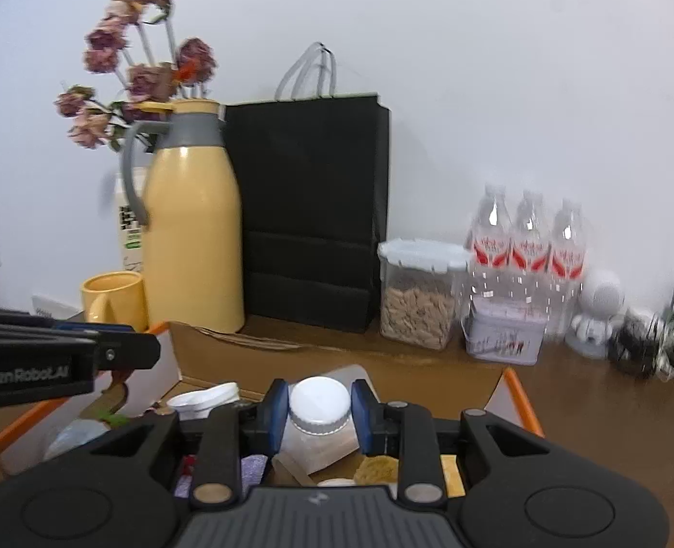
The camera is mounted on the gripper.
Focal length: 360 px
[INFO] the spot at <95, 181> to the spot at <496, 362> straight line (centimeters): 95.4
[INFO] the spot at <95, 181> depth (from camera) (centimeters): 74.6
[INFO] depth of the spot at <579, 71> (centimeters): 41.5
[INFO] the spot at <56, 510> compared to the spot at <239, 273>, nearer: spot at <56, 510>
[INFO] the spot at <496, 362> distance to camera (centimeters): 43.3
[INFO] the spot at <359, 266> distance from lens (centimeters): 48.5
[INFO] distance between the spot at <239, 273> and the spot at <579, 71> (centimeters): 63.0
